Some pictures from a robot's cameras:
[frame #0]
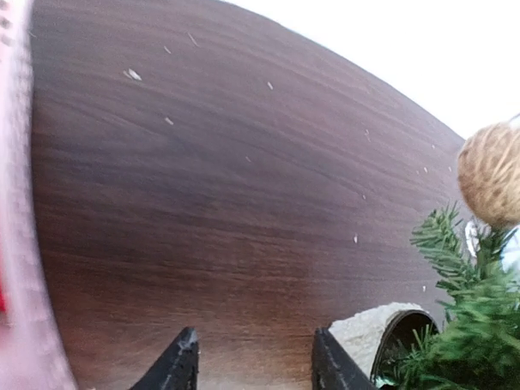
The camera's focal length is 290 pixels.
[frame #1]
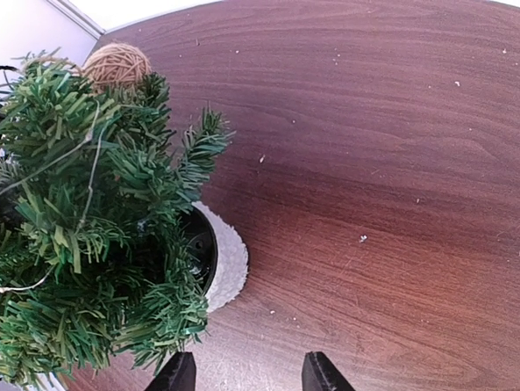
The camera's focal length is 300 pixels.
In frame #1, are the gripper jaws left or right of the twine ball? Right
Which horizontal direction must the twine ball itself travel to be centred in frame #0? Left
